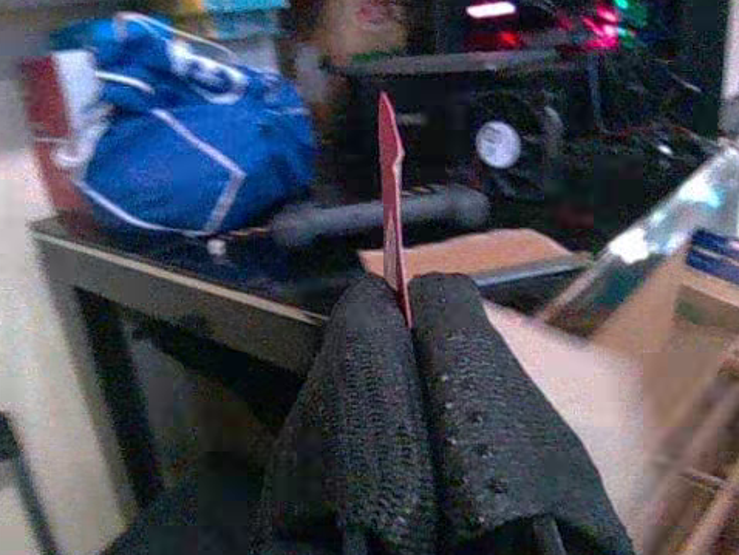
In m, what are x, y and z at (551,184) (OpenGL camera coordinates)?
(0.195, 0.100, -0.678)

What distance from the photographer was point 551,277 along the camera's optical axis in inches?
19.67

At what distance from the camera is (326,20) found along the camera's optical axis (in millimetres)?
1062

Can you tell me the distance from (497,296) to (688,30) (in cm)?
54.9

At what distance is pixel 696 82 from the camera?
0.806 metres

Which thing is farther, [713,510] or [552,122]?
[552,122]

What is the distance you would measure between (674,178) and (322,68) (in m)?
0.620

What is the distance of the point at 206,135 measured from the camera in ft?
2.197

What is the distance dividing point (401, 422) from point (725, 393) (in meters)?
0.767

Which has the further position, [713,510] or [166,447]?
[166,447]

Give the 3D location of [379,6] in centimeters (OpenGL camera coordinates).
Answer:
(1.7, 47.1, -107.4)

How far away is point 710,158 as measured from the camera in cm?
77.4

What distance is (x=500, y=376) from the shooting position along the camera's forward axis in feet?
0.226

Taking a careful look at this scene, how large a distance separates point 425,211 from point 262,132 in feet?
0.744

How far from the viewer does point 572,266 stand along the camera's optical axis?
0.506 meters

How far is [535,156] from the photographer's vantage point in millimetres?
668

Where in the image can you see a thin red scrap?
[388, 200]

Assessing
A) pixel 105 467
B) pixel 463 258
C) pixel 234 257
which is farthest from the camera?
pixel 105 467
